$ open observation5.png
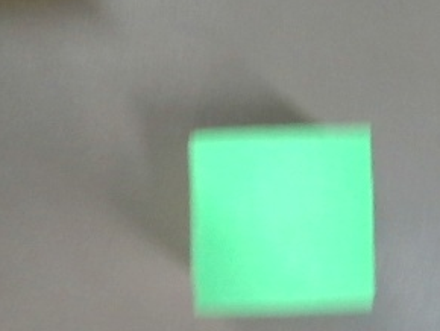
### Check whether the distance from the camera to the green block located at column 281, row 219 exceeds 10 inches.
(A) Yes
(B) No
(B) No

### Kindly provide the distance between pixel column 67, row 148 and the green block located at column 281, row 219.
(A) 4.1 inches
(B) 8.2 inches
(A) 4.1 inches

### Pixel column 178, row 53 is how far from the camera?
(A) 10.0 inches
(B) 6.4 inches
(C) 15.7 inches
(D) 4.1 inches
(A) 10.0 inches

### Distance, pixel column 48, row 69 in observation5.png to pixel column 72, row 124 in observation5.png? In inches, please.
1.0 inches

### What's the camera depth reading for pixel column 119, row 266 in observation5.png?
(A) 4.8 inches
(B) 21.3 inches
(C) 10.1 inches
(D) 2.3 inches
(C) 10.1 inches

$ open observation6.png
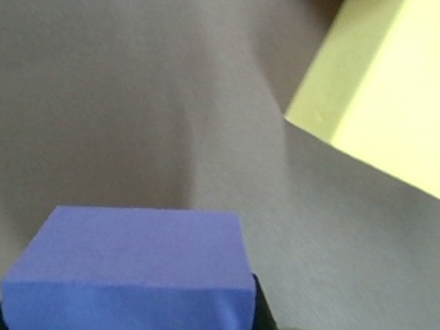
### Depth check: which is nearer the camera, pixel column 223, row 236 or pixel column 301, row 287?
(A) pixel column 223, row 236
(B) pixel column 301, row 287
(A) pixel column 223, row 236

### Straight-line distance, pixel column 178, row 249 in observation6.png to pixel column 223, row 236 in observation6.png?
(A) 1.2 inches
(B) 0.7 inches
(B) 0.7 inches

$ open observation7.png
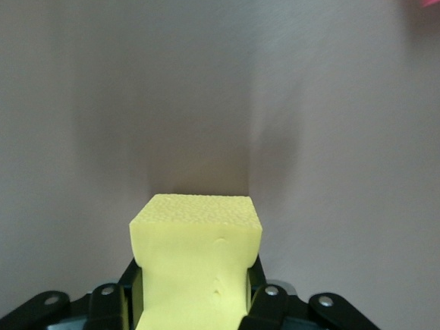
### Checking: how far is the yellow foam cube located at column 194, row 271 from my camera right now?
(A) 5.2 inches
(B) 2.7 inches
(A) 5.2 inches

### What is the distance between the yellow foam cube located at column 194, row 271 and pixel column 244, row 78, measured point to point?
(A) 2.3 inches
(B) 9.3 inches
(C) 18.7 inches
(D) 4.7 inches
(D) 4.7 inches

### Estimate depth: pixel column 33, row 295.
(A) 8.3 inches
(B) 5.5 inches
(A) 8.3 inches

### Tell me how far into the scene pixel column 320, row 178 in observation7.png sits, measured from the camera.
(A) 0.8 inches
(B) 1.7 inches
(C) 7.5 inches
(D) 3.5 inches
(C) 7.5 inches

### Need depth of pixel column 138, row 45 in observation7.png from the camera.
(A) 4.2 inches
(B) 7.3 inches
(B) 7.3 inches

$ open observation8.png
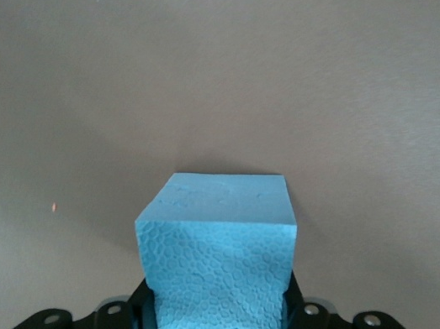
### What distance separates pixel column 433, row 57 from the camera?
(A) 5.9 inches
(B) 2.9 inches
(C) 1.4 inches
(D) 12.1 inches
(A) 5.9 inches

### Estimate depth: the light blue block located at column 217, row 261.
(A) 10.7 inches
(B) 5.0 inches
(B) 5.0 inches

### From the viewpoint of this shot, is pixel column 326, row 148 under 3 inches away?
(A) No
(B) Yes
(A) No

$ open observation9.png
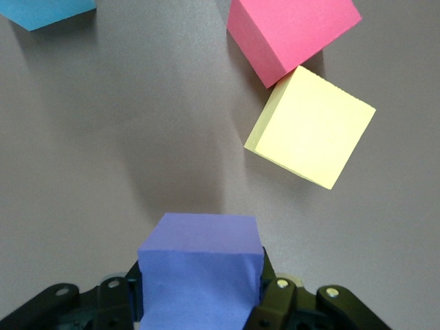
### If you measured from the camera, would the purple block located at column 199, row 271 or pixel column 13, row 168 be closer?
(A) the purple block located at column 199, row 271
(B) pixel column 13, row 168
(A) the purple block located at column 199, row 271

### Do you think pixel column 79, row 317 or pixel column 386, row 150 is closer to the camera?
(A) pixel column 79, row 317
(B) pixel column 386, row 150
(A) pixel column 79, row 317

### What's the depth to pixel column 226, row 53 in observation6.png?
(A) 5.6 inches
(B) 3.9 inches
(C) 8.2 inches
(C) 8.2 inches

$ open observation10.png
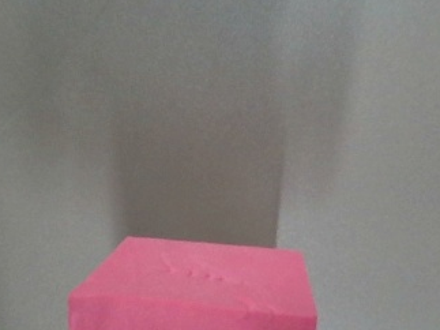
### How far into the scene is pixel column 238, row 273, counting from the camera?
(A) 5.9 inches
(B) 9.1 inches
(A) 5.9 inches

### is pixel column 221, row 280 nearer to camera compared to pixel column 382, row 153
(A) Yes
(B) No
(A) Yes

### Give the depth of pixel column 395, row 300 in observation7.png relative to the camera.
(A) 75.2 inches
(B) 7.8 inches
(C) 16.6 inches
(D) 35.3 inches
(B) 7.8 inches

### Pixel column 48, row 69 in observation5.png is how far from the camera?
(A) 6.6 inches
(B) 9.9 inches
(B) 9.9 inches

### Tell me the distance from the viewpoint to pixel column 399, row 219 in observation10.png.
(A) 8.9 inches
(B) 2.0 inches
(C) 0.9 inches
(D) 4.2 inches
(A) 8.9 inches

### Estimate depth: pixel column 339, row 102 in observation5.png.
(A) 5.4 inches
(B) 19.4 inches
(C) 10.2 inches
(C) 10.2 inches

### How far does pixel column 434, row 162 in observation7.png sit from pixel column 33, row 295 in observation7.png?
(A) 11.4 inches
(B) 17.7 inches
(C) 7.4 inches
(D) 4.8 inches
(A) 11.4 inches

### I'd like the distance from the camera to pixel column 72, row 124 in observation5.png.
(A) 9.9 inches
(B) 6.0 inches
(A) 9.9 inches

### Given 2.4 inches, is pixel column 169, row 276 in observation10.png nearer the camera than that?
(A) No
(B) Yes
(A) No

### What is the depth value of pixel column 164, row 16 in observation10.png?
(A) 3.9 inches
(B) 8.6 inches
(B) 8.6 inches

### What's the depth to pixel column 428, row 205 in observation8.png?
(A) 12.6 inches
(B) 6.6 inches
(B) 6.6 inches

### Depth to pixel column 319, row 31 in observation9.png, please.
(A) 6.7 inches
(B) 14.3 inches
(A) 6.7 inches

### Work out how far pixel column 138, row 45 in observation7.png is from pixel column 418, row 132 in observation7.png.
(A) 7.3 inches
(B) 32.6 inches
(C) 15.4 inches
(A) 7.3 inches

